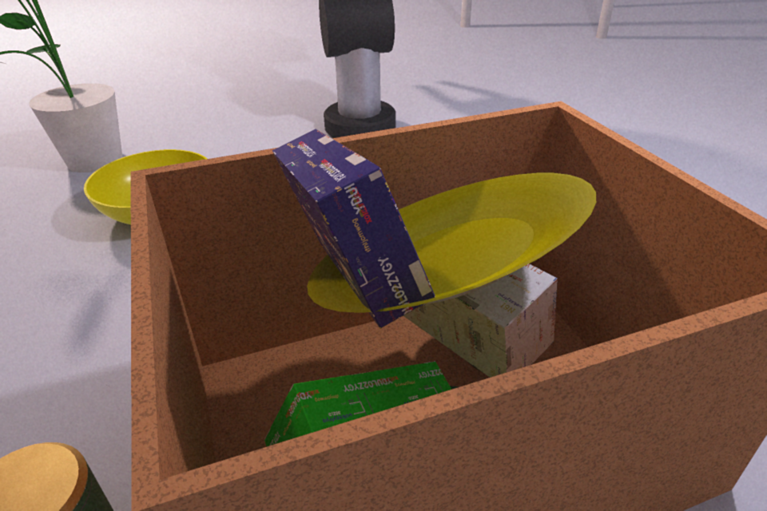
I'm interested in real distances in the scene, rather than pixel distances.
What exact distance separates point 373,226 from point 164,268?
20.2cm

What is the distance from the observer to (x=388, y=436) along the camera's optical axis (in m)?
0.243

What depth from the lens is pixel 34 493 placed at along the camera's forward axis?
0.338 meters

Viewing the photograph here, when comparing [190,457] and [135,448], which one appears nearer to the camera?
[135,448]

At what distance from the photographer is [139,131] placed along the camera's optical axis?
1049 mm

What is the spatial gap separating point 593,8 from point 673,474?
1.756 meters

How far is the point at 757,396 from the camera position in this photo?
0.362 m

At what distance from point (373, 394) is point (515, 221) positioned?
16.6 centimetres

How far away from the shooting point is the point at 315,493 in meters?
0.248

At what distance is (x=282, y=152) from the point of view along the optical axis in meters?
0.413

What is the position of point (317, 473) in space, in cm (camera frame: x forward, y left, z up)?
(24.0, 2.8, -9.4)

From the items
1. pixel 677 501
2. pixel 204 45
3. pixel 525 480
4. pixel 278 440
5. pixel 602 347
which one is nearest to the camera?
pixel 602 347

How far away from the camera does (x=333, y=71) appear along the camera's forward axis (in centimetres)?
131.7

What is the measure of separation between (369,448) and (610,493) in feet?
0.692

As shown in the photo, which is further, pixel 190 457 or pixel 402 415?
pixel 190 457

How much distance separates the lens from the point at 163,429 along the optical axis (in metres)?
0.259

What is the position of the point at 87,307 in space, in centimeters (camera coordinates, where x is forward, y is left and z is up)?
(64.3, 34.2, -6.0)

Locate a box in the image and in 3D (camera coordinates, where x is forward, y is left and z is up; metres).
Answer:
[356,223], at (0.300, 0.014, 0.017)
